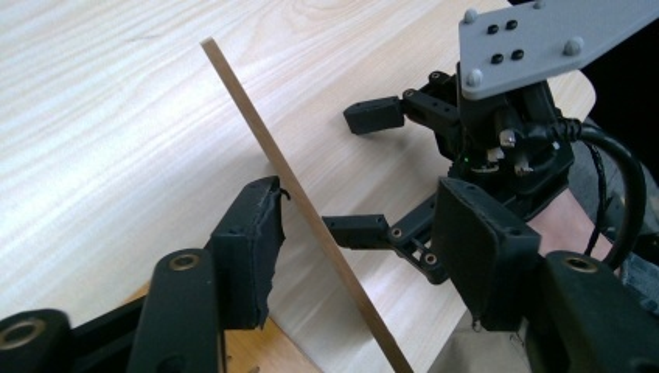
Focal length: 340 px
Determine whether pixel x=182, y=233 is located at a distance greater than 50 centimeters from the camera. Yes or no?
No
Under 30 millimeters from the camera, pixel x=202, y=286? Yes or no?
No
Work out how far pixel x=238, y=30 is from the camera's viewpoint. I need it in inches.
Somewhere near 10.3 inches.
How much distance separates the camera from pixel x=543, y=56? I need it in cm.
Roughly 12.5 centimeters from the viewpoint.
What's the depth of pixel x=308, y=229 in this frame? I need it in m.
Maybe 0.226 meters.
